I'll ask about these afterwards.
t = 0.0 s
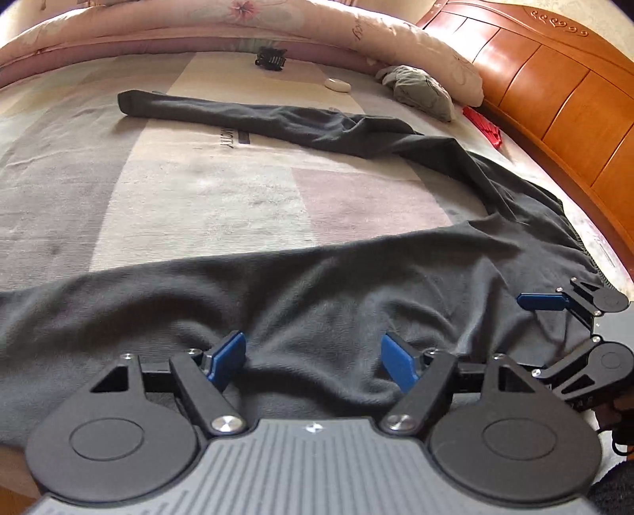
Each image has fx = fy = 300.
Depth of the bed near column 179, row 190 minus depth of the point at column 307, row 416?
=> Approximately 88 mm.
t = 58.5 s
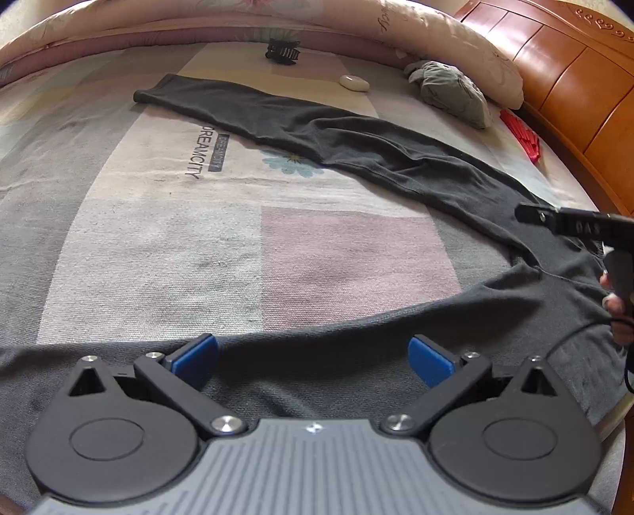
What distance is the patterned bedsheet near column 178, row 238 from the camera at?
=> Approximately 213 mm.
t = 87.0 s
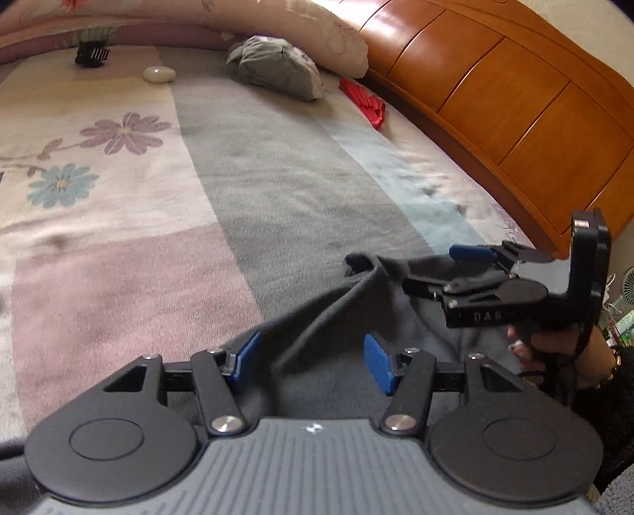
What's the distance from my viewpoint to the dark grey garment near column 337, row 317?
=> Approximately 189 mm.
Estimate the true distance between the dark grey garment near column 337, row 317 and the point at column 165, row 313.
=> Approximately 109 mm.
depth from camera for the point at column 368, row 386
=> Approximately 175 mm.
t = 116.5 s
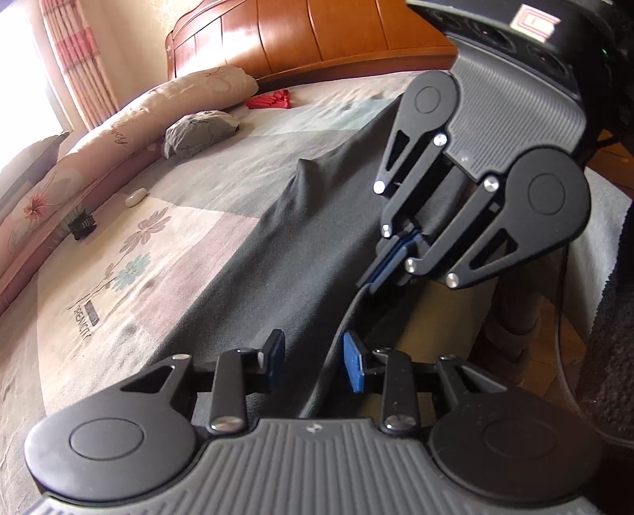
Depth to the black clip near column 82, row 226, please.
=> Approximately 549 mm.
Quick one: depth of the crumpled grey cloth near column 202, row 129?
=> Approximately 617 mm.
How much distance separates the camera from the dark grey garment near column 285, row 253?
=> Approximately 249 mm.
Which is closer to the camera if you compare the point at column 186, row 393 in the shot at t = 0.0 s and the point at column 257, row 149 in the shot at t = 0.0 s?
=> The point at column 186, row 393 in the shot at t = 0.0 s.
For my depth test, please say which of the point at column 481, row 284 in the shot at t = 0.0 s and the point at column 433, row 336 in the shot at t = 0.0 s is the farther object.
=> The point at column 481, row 284 in the shot at t = 0.0 s.
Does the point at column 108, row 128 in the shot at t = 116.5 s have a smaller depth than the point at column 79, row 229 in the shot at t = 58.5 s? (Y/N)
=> N.
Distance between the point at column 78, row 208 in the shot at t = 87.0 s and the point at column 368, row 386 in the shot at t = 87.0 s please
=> Approximately 255 mm.
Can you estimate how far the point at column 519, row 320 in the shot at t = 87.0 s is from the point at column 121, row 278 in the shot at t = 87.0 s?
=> Approximately 280 mm.
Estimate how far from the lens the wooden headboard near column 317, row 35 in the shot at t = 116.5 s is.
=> Approximately 796 mm.
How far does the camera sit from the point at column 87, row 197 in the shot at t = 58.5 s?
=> Approximately 213 mm.
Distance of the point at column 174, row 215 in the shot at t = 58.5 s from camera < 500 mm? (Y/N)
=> Y.
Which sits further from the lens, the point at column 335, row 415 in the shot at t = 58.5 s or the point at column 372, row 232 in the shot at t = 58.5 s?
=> The point at column 372, row 232 in the shot at t = 58.5 s.
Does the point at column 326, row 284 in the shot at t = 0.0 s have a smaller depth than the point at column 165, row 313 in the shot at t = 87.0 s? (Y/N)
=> N.
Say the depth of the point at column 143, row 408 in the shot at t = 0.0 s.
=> Approximately 57 mm.
